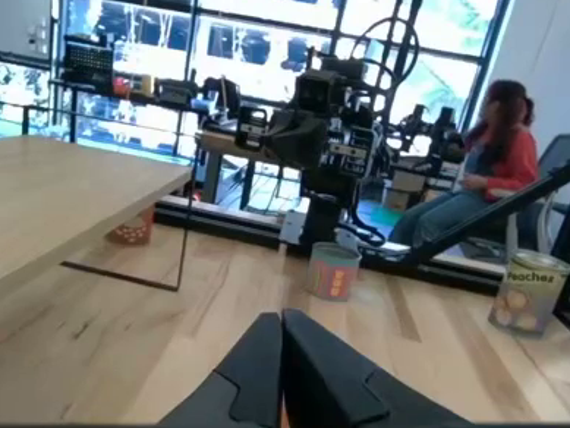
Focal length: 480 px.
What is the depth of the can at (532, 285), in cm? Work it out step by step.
True span: about 10.0 cm
Opposite edges: (516, 330), (544, 256)
Apparent span = sqrt((544 - 516)^2 + (330 - 256)^2) = 79 px
Depth = focal length * true span / apparent span = 480 * 10.0 / 79 = 60.8 cm
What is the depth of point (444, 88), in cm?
385.8
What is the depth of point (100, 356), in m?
0.414
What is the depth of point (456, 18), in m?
3.723
